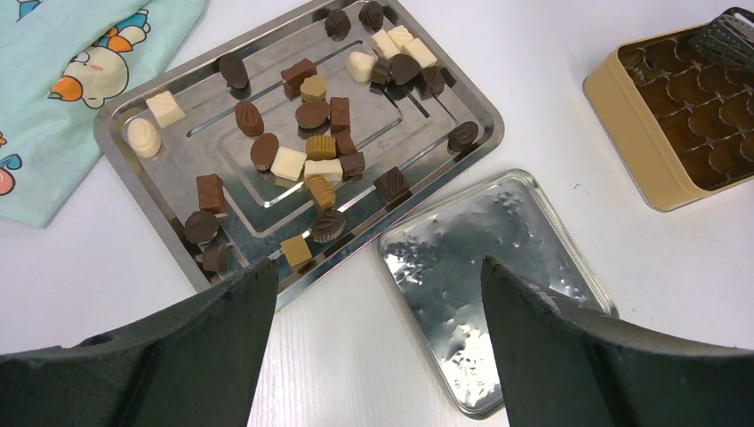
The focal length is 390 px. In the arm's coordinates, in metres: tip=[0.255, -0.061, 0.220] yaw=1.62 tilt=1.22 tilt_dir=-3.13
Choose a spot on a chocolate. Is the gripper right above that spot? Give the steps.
Chocolate: at (250, 122)
Where the gripper would land: (354, 311)
Offset right in the image ≈ -0.106 m
Offset up in the image ≈ 0.175 m
Image right, in the arm's axes = (cos(yaw), sin(yaw)) = (cos(1.62), sin(1.62)) = (-0.049, 0.999)
Image up, in the arm's axes = (-sin(yaw), cos(yaw)) = (-0.999, -0.049)
Move = offset right × image right + offset up × image up = -0.106 × (-0.049, 0.999) + 0.175 × (-0.999, -0.049) = (-0.170, -0.114) m
Goal = tip + move = (0.255, -0.061) + (-0.170, -0.114) = (0.085, -0.175) m
Distance to move = √((-0.170)² + (-0.114)²) = 0.205 m
Lined up (within 0.02 m)? 0.205 ≥ 0.02, so no
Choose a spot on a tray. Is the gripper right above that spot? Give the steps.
Tray: at (401, 124)
Where the gripper would land: (354, 311)
Offset right in the image ≈ 0.046 m
Offset up in the image ≈ 0.193 m
Image right, in the arm's axes = (cos(yaw), sin(yaw)) = (cos(1.62), sin(1.62)) = (-0.049, 0.999)
Image up, in the arm's axes = (-sin(yaw), cos(yaw)) = (-0.999, -0.049)
Move = offset right × image right + offset up × image up = 0.046 × (-0.049, 0.999) + 0.193 × (-0.999, -0.049) = (-0.195, 0.036) m
Goal = tip + move = (0.255, -0.061) + (-0.195, 0.036) = (0.060, -0.025) m
Distance to move = √((-0.195)² + 0.036²) = 0.198 m
Lined up (within 0.02 m)? 0.198 ≥ 0.02, so no
